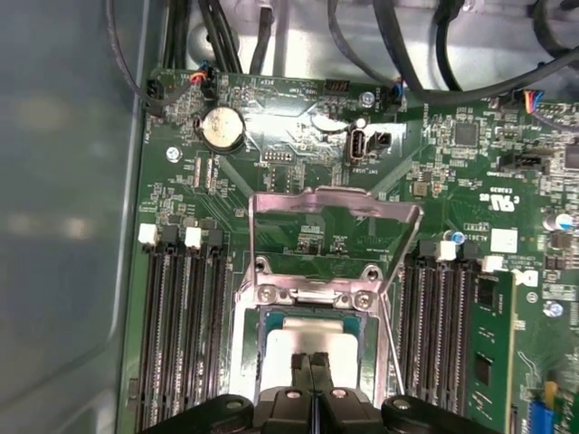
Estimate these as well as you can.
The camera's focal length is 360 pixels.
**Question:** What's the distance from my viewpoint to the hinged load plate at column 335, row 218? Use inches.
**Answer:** 7.1

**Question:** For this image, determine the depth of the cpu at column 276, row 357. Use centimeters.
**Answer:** 16.8

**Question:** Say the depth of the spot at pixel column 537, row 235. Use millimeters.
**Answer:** 182

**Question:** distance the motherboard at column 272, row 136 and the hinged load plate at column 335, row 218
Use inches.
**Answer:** 2.1

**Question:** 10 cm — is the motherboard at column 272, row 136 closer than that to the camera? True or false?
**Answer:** False

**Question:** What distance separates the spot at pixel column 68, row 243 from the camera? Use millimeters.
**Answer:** 128

